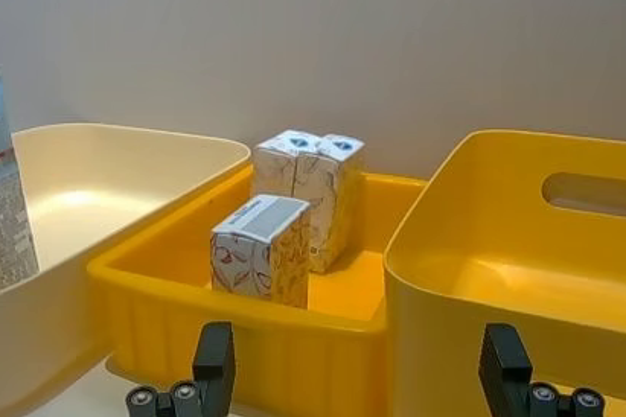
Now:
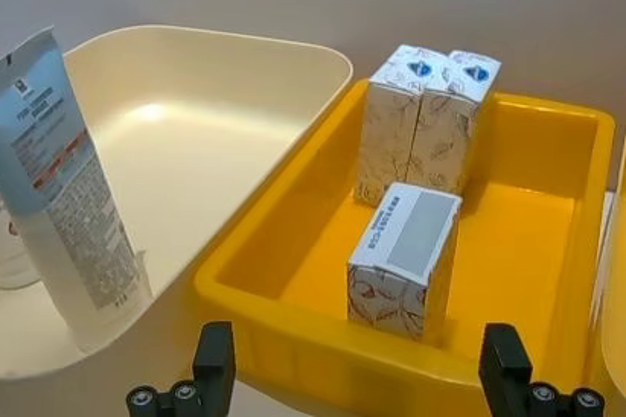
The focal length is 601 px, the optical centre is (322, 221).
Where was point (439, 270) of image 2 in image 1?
[286, 247]
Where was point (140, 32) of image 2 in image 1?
[75, 128]
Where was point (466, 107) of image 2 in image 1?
[332, 166]
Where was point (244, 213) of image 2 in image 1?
[139, 229]
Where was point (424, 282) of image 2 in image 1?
[268, 241]
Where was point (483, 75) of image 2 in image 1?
[347, 147]
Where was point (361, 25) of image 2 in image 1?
[260, 122]
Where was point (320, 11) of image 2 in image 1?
[227, 111]
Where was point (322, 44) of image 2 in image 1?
[228, 139]
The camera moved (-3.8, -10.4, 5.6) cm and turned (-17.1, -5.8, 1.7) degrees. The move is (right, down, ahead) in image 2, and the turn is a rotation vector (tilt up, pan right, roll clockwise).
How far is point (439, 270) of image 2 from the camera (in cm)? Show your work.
In image 1: (286, 247)
Lens distortion: small
Without the rotation = (286, 247) rotated by (17.1, 5.8, -1.7) degrees = (345, 64)
Parallax in y = 64 − 270 = -206 px
Pixels from centre = 64 − 221 = -157 px
Depth = (focal length × move down − pixels from centre × move ahead) ÷ parallax = (601 × (-10.4) − (-157) × 5.6) ÷ (-206) = (-6250.4 − (-879.2)) ÷ (-206) = -5371.2 ÷ (-206) = 26.1 cm
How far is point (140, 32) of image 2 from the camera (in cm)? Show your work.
In image 1: (75, 128)
Lens distortion: small
Without the rotation = (75, 128) rotated by (17.1, 5.8, -1.7) degrees = (119, -56)
Parallax in y = -56 − 32 = -88 px
Pixels from centre = -56 − 221 = -277 px
Depth = (focal length × move down − pixels from centre × move ahead) ÷ parallax = (601 × (-10.4) − (-277) × 5.6) ÷ (-88) = (-6250.4 − (-1551.2)) ÷ (-88) = -4699.2 ÷ (-88) = 53.4 cm
